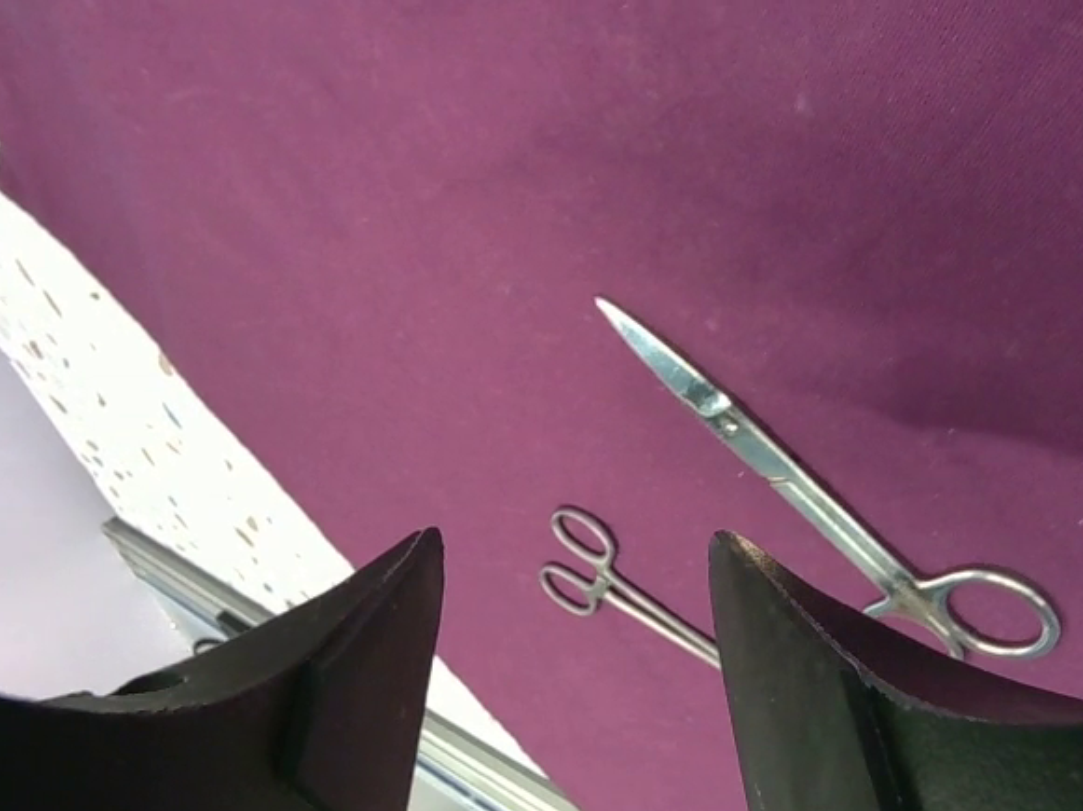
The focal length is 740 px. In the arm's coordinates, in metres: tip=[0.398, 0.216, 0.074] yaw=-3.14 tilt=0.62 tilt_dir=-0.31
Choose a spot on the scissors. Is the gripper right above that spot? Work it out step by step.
Scissors: pixel (916, 597)
Where the gripper would land: (710, 403)
Gap right in the picture ≈ 0.062 m
Gap up in the picture ≈ -0.037 m
Picture right, in the arm's axes = (cos(yaw), sin(yaw)) = (cos(-3.14), sin(-3.14)) = (-1.000, -0.002)
Picture up, in the arm's axes = (-sin(yaw), cos(yaw)) = (0.002, -1.000)
Move = gap right · picture right + gap up · picture up = 0.062 · (-1.000, -0.002) + (-0.037) · (0.002, -1.000) = (-0.062, 0.037) m
Goal = tip + move = (0.398, 0.216) + (-0.062, 0.037) = (0.336, 0.253) m
Length of the move = √((-0.062)² + 0.037²) = 0.072 m
Lined up (within 0.02 m)? 0.072 ≥ 0.02, so no
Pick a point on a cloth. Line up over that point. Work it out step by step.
Cloth: pixel (884, 209)
Where the gripper would land: (710, 403)
Gap right in the picture ≈ 0.030 m
Gap up in the picture ≈ 0.058 m
Picture right, in the arm's axes = (cos(yaw), sin(yaw)) = (cos(-3.14), sin(-3.14)) = (-1.000, -0.002)
Picture up, in the arm's axes = (-sin(yaw), cos(yaw)) = (0.002, -1.000)
Move = gap right · picture right + gap up · picture up = 0.030 · (-1.000, -0.002) + 0.058 · (0.002, -1.000) = (-0.030, -0.058) m
Goal = tip + move = (0.398, 0.216) + (-0.030, -0.058) = (0.368, 0.158) m
Length of the move = √((-0.030)² + (-0.058)²) = 0.065 m
Lined up before the move (within 0.02 m)? 0.065 ≥ 0.02, so no
